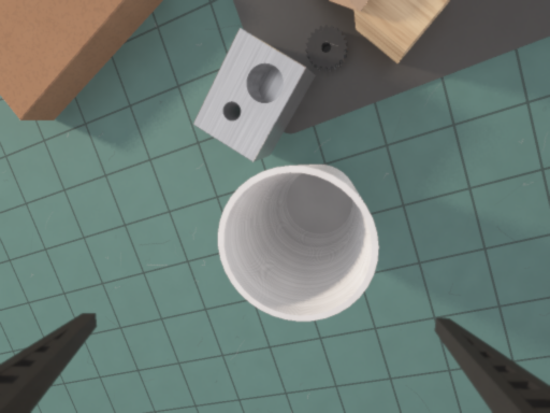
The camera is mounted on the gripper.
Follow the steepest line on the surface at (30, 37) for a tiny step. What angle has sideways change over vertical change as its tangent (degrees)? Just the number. 90
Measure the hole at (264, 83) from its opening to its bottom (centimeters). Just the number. 3
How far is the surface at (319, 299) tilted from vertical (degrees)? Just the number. 6
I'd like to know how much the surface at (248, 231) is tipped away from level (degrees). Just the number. 84
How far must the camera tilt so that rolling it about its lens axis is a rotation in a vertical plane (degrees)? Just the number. 72
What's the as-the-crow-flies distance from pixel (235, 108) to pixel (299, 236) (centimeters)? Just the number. 10
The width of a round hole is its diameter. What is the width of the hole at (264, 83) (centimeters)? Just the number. 2
